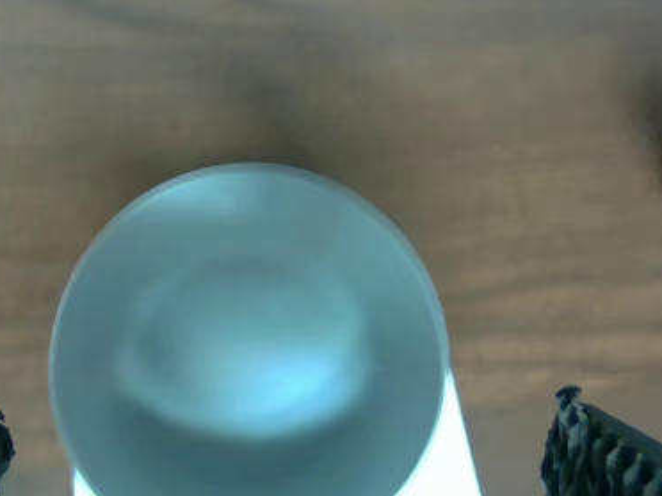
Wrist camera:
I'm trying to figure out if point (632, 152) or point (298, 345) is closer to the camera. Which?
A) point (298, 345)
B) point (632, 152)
A) point (298, 345)
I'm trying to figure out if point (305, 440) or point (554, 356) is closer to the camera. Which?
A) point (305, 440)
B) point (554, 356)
A) point (305, 440)
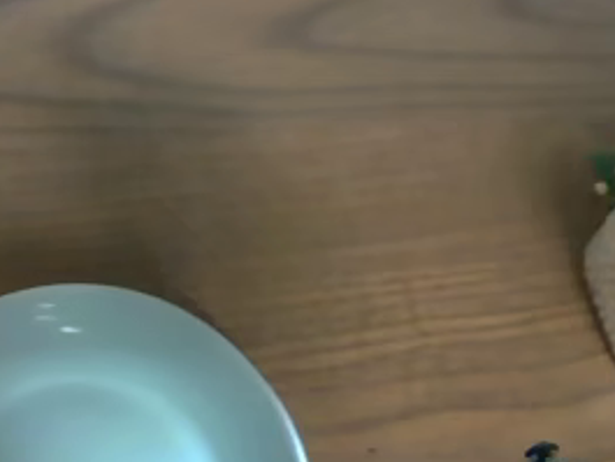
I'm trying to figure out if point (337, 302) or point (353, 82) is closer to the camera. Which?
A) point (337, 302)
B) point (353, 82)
A) point (337, 302)
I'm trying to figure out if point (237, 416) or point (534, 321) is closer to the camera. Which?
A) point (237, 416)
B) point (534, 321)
A) point (237, 416)
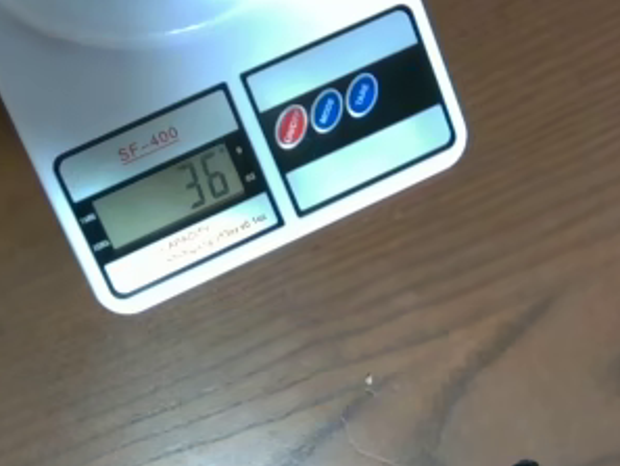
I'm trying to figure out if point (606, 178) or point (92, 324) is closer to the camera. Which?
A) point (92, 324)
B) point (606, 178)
A) point (92, 324)
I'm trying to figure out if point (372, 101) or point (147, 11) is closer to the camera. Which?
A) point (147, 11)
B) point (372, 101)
A) point (147, 11)
